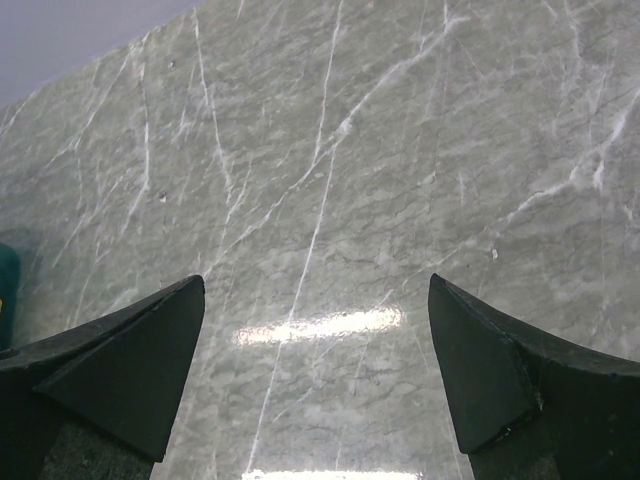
Q: Please give distance of the point at x=51, y=192 from the point at x=529, y=63. In cm, please.
A: 62.2 cm.
Q: So how far is the point at x=445, y=141 from the point at x=346, y=58 (cm)?
A: 15.0 cm.
Q: Length of the straight line joining the point at x=359, y=146 and the point at x=174, y=297 (cm)?
A: 28.3 cm.
